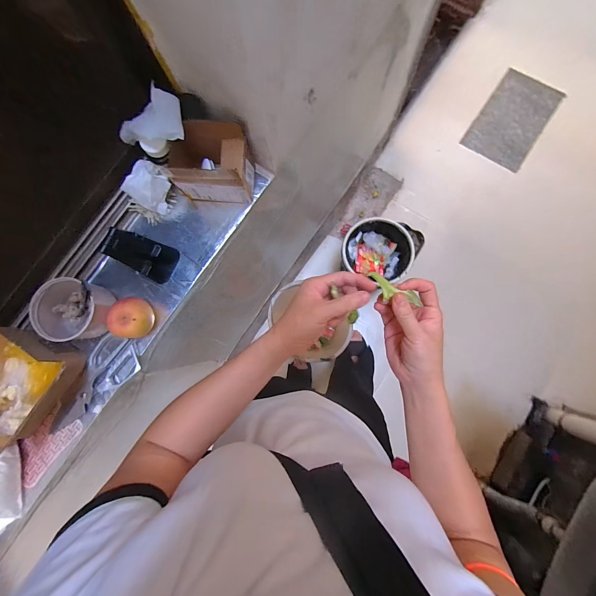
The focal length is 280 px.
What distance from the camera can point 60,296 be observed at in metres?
0.517

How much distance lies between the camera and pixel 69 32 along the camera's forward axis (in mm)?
427

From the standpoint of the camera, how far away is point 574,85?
1586 mm

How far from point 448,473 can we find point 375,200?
125.3 centimetres

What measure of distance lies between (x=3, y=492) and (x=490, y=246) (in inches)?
71.79

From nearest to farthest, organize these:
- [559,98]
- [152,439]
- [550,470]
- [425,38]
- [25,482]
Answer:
[152,439]
[25,482]
[425,38]
[550,470]
[559,98]

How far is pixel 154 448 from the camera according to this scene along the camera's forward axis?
1.009 ft

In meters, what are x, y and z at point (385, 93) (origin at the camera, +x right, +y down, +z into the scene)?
(0.285, -0.664, 0.914)

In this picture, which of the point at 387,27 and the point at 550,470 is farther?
the point at 550,470

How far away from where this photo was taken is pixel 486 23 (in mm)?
1408

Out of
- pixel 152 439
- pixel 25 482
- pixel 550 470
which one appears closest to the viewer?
pixel 152 439

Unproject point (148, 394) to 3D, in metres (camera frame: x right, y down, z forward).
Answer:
(-0.346, 0.222, 0.651)

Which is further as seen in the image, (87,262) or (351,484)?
(87,262)

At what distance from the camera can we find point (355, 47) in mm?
552

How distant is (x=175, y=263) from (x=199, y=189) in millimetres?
150

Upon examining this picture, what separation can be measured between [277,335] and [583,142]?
7.507 ft

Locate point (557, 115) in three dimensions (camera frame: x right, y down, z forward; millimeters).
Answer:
(1501, -1055, 1629)

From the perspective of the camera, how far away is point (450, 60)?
1.388 m

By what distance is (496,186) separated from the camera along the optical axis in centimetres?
139.8

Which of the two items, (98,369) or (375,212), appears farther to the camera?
(375,212)

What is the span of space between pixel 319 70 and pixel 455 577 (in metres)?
0.656

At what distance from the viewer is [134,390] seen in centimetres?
59.3

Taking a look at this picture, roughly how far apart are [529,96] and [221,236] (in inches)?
66.66
